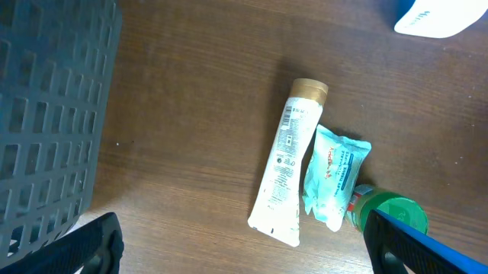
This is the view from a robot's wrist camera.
Q1. Tell me the sideways distance I'd have to cover to line up with the green wipes packet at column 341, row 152. Answer in cm. Format: JSON Count right as positive.
A1. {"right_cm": 12.5}

Q2. Tell me if the white tan-capped plastic tube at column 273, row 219 is further right than the fingers. Format: JSON
A2. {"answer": true}

Q3. If the end effector travels 8 centimeters straight along where it's pointed, does it stop short of the white tan-capped plastic tube? Format: JSON
A3. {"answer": true}

Q4. How far forward is the green wipes packet, measured from the fingertips along where the gripper points (cm)? Format: JSON
A4. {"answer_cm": 20.9}

